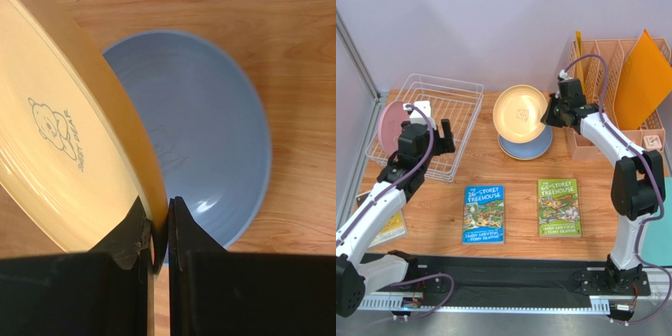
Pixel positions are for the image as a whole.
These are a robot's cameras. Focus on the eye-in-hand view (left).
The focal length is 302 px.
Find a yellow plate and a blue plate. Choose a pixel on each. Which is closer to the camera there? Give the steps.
Yellow plate: pixel (22, 118), depth ≈ 18.3 cm
Blue plate: pixel (205, 140), depth ≈ 27.1 cm
Comparison: 18.3 < 27.1
Closer to the camera: yellow plate
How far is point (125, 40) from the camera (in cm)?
27.1
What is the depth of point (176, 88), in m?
0.277
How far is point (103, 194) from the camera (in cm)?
16.8
